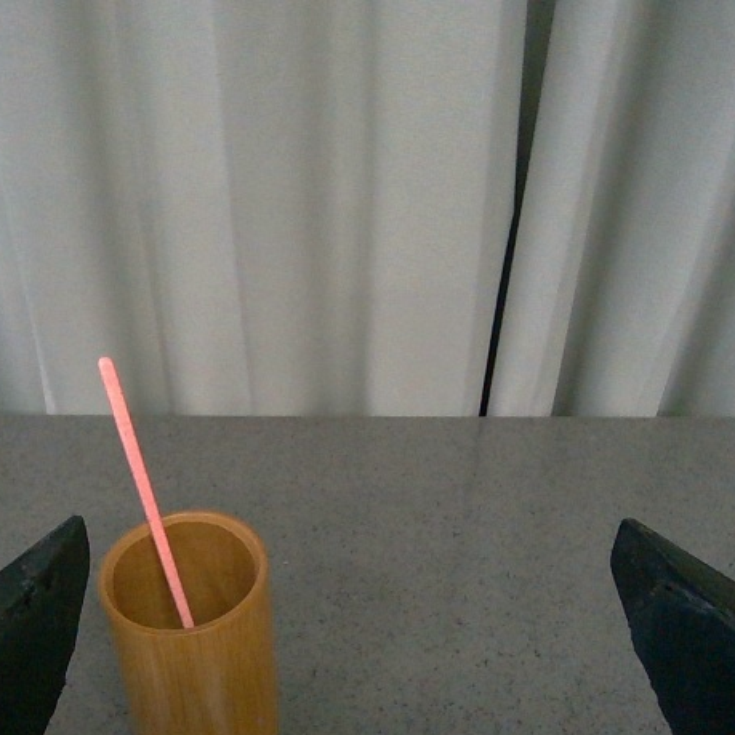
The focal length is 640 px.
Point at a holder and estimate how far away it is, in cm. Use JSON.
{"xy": [197, 689], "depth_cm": 27.1}
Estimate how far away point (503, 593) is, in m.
0.44
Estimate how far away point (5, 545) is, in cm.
48.9
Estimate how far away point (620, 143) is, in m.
0.53
